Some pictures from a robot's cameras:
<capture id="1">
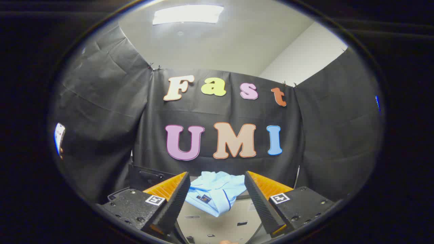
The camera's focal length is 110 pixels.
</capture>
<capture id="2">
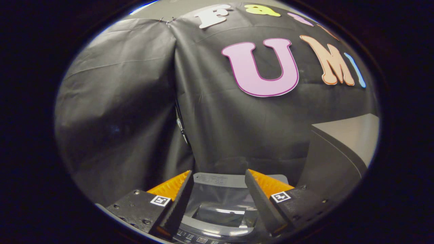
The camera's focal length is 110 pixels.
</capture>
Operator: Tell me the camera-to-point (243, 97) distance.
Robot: It's roughly 43.7 cm from the lens.
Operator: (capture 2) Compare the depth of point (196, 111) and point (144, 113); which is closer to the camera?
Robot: Looks like point (144, 113).
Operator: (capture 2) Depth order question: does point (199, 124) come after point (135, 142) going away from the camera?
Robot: yes
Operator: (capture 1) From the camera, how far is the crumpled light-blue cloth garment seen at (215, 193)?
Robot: 27.3 cm or so.
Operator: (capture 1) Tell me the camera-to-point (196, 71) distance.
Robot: 101.2 cm.
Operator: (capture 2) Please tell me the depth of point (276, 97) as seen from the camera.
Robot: Close to 38.2 cm.
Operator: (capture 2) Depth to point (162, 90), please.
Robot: Roughly 41.0 cm.
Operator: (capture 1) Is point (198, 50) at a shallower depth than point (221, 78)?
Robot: no
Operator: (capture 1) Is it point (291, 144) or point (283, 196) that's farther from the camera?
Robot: That would be point (291, 144).
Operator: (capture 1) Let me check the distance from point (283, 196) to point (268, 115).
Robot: About 93.9 cm, straight-line.
